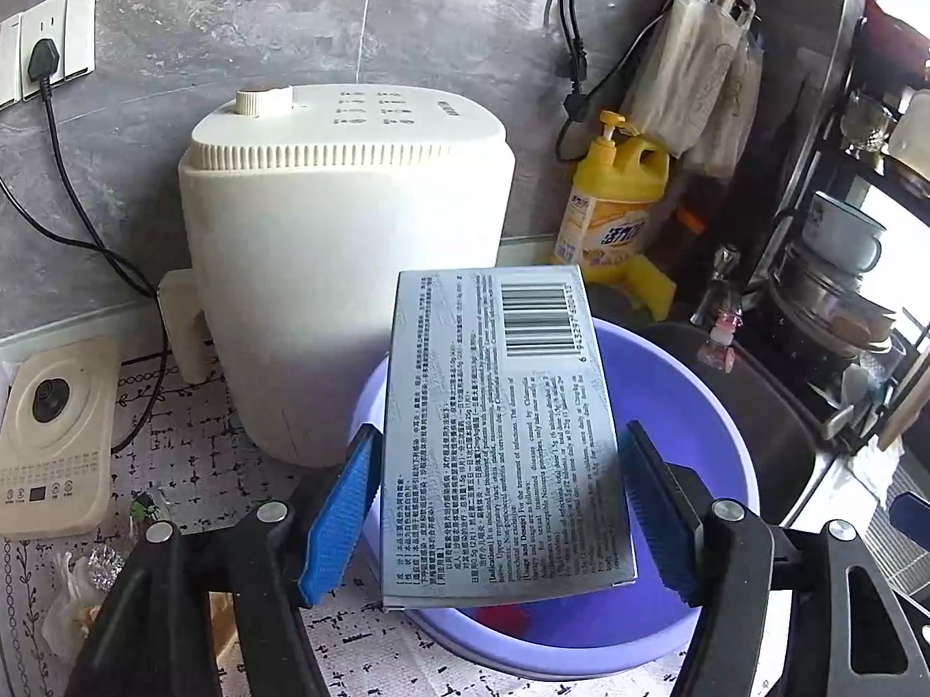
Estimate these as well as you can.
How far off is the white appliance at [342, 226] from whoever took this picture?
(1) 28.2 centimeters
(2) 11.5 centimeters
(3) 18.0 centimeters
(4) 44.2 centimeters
3
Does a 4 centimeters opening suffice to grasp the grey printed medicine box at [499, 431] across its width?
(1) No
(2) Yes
1
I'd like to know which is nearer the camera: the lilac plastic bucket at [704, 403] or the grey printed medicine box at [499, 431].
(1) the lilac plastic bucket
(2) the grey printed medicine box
2
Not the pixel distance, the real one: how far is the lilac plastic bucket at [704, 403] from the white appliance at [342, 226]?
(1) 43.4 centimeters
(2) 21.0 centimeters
2
